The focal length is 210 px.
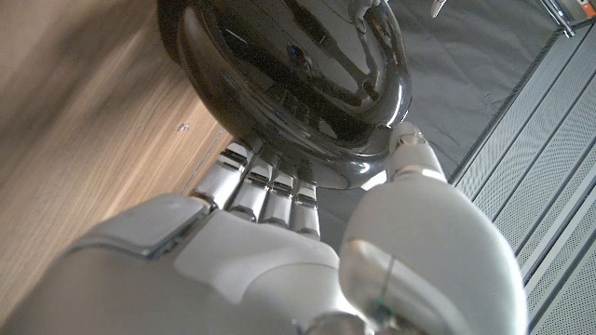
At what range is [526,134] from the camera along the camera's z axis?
144.6cm

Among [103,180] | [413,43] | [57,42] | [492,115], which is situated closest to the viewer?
[57,42]

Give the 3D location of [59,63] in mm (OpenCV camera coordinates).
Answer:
(-131, -56, 112)

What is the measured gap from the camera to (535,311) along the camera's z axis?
1063 millimetres

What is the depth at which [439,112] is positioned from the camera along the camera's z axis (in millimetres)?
877

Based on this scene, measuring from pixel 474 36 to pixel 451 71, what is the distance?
158 mm

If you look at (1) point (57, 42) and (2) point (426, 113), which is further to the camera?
(2) point (426, 113)

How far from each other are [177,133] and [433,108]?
0.95 meters

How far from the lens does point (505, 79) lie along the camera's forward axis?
0.89 m

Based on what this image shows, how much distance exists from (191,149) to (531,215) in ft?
5.85

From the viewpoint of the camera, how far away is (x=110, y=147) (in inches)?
7.36

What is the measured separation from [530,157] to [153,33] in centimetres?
203.0

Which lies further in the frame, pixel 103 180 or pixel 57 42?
pixel 103 180

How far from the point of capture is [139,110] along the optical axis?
0.19m

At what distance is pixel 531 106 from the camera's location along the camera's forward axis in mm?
1455

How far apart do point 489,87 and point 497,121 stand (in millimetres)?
147

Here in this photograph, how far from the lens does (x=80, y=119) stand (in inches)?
5.64

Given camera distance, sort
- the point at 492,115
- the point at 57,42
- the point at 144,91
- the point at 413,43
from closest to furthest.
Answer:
the point at 57,42
the point at 144,91
the point at 413,43
the point at 492,115

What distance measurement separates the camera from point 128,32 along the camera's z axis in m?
0.14

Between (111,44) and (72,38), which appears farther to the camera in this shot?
(111,44)

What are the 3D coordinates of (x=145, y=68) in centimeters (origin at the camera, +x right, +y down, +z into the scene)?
(-12.8, -8.1, 16.9)

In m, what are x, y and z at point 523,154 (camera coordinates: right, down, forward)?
(1.510, -0.125, 1.405)

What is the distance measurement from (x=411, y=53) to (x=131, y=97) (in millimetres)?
956
